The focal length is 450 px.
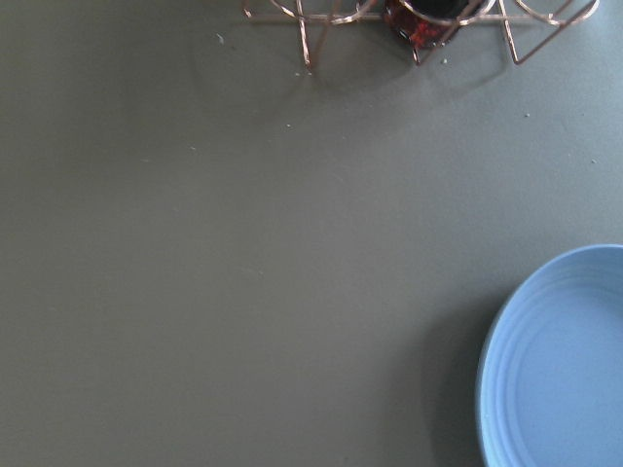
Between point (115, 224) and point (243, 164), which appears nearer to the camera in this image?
point (115, 224)

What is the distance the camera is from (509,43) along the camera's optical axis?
0.38 m

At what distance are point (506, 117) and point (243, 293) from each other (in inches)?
9.78

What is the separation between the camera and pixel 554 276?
328mm

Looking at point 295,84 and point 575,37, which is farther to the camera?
point 575,37

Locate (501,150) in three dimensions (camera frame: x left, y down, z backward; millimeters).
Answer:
(-148, -67, -354)

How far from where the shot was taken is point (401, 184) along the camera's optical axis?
33.1 centimetres

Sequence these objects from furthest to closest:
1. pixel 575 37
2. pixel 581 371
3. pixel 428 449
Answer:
pixel 575 37 > pixel 581 371 > pixel 428 449

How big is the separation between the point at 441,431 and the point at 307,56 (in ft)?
0.92

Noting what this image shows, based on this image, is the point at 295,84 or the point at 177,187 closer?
the point at 177,187

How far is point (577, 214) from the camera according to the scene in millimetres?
359

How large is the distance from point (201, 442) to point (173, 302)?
8.6cm

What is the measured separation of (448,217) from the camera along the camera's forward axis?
0.33 m

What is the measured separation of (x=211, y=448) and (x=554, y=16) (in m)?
0.43

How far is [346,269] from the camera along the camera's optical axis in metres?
0.31

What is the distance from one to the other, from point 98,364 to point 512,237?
0.976ft

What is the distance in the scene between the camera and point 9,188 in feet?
0.91

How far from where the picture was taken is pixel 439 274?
0.33 metres

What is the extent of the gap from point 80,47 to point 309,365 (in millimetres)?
260

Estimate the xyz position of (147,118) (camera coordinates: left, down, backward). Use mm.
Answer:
(110, -79, -302)

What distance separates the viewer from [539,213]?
35.2 centimetres

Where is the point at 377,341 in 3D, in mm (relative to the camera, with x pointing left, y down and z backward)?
(-44, 71, -306)

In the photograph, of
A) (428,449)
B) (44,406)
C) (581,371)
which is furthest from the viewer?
(581,371)
